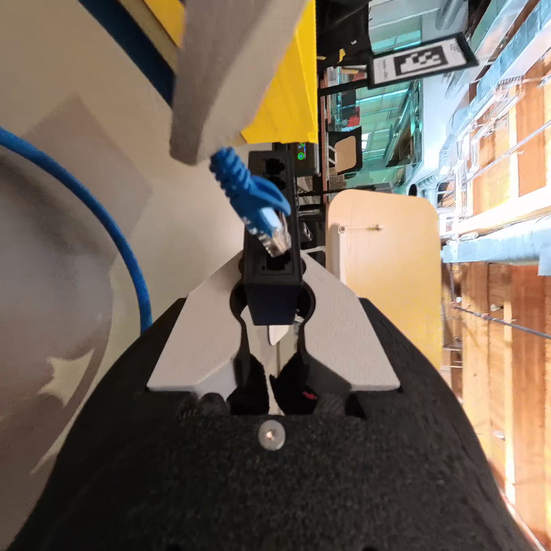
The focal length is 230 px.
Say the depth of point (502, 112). Estimated at 3232 mm.
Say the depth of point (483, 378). Estimated at 4366 mm.
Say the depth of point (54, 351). Estimated at 109 mm.
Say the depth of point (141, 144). Estimated at 160 mm.
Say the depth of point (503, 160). Estimated at 3887 mm.
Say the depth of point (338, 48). Estimated at 1060 mm.
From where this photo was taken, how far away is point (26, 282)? Close to 100 mm.
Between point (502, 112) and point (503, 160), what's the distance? Just about 994 mm.
